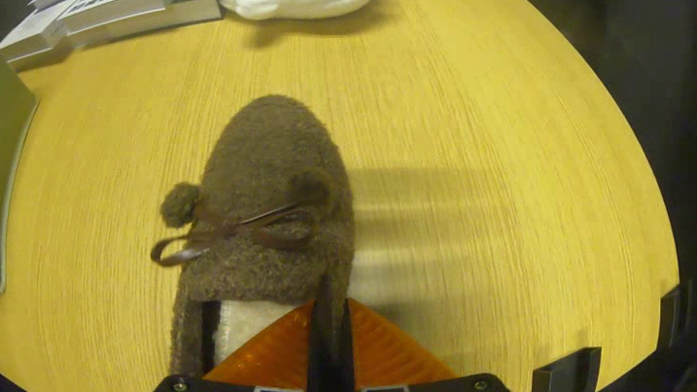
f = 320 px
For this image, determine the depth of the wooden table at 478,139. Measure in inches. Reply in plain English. The depth is 9.3 in.
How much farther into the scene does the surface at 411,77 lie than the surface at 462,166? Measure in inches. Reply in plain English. by 1.5 in
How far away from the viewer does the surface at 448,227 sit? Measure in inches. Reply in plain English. I'd say 8.1 in.
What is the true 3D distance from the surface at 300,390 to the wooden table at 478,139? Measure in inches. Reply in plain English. Somewhere around 9.1 in.
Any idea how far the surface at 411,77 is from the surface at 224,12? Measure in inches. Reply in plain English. They're about 9.6 in apart.
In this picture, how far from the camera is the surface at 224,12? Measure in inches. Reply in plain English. Roughly 11.8 in.
